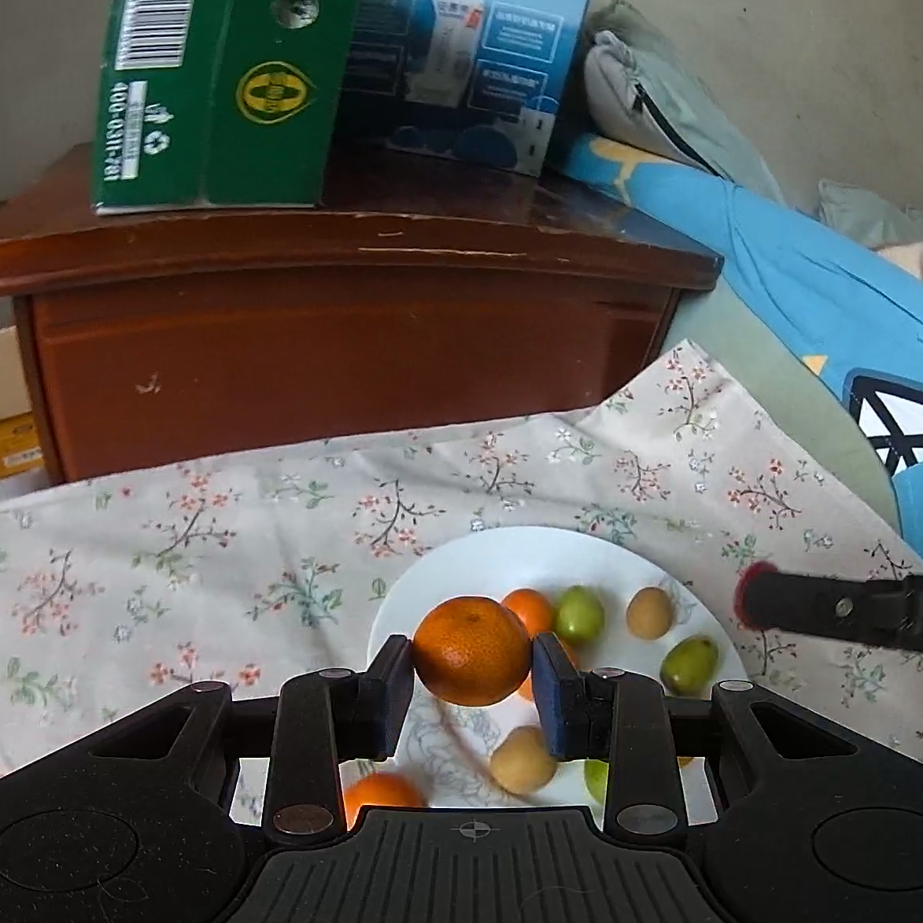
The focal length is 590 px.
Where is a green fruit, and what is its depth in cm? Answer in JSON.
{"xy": [577, 618], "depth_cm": 29.7}
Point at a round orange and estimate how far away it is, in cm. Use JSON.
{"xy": [473, 650], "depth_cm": 14.3}
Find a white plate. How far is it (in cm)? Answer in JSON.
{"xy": [446, 742], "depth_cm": 24.6}
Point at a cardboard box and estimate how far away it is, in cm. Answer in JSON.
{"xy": [223, 60], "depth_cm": 18.6}
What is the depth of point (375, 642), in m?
0.271
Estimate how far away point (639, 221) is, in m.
0.423
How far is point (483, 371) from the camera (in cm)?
39.9
